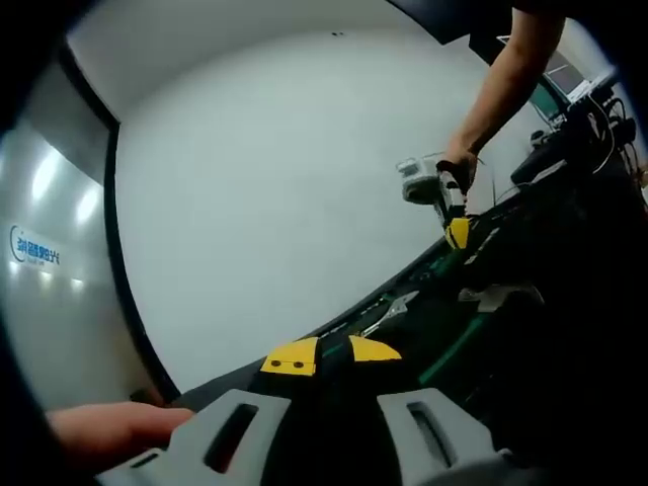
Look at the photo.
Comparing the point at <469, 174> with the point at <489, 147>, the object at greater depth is the point at <489, 147>.
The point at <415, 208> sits 0.764 meters from the camera.
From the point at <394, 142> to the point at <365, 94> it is 0.330 meters.
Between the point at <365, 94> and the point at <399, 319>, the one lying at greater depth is the point at <365, 94>.
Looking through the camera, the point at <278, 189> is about 0.712 meters away.
